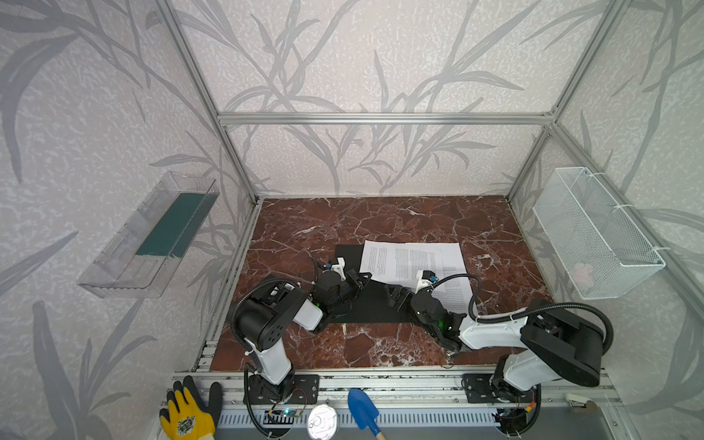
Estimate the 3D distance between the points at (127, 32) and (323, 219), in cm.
77.5
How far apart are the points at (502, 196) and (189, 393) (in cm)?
134.2
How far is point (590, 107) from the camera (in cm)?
84.1
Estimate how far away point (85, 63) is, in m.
0.537
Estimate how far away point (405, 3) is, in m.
0.734
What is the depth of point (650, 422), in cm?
67.0
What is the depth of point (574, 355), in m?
0.443
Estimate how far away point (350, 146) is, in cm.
108.1
